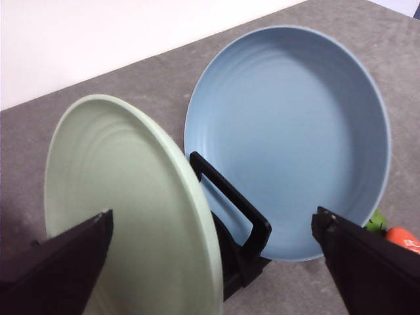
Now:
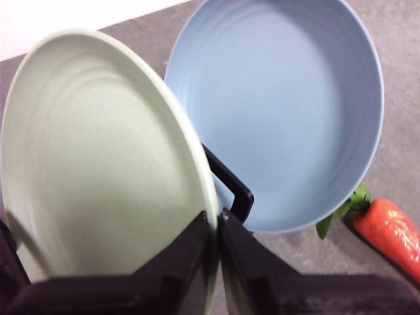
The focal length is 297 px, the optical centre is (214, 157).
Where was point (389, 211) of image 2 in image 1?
[405, 240]
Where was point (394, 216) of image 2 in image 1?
[410, 245]
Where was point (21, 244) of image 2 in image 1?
hidden
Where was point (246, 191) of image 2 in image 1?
[263, 221]
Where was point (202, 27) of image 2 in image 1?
[221, 70]
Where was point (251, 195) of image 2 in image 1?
[269, 225]
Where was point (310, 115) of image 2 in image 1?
[323, 149]
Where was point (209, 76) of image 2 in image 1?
[228, 113]
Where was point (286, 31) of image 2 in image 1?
[297, 74]
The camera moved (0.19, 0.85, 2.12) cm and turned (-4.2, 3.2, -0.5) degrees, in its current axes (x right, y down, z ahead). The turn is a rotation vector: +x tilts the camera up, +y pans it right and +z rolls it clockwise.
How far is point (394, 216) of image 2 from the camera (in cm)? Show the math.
Match in image 1: (410, 245)
Lens distortion: small
Corrected for the turn = (410, 245) rotated by (4.2, -3.2, 0.5) degrees = (383, 221)
Shift in x = 383 − 394 = -11 px
Pixels from centre = 383 − 214 = 169 px
Depth = (focal length × move right − pixels from centre × move ahead) / shift = (297 × 0.19 − 169 × 2.12) / (-11) = (56.43 − 358.28) / (-11) = -301.85 / (-11) = 27.4 cm
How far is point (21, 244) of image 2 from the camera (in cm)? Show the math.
Match in image 1: hidden, so can't triangulate
Estimated depth ≈ 21.4 cm
